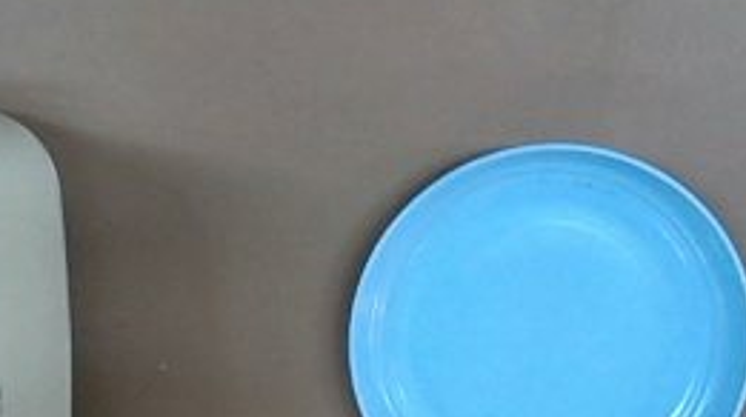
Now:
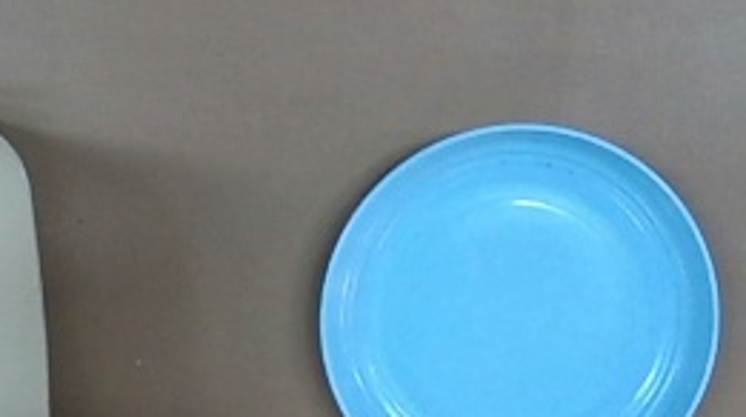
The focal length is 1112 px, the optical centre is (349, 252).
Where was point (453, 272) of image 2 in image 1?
[485, 290]
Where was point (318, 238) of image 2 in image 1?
[350, 250]
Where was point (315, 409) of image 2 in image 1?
out of view
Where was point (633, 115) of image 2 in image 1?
[676, 138]
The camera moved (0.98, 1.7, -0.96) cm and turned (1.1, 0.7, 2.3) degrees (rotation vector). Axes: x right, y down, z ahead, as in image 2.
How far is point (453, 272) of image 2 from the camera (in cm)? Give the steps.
Same point in image 1: (485, 290)
Lens distortion: small
Without the rotation = (485, 290) rotated by (-1.1, -0.7, -2.3) degrees = (473, 306)
Shift in y = 306 - 272 = 34 px
Pixels from centre = 306 - 252 = 54 px
Depth = (focal length · move down - pixels from centre · move ahead) / shift = (1112 · 1.7 - 54 · (-0.96)) / 34 = (1890.4 - (-51.84)) / 34 = 1942.24 / 34 = 57.1 cm
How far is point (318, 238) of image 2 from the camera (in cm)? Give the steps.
Same point in image 1: (350, 250)
Lens distortion: small
Without the rotation = (350, 250) rotated by (-1.1, -0.7, -2.3) degrees = (337, 272)
Shift in y = 272 - 238 = 34 px
Pixels from centre = 272 - 252 = 20 px
Depth = (focal length · move down - pixels from centre · move ahead) / shift = (1112 · 1.7 - 20 · (-0.96)) / 34 = (1890.4 - (-19.2)) / 34 = 1909.6 / 34 = 56.2 cm
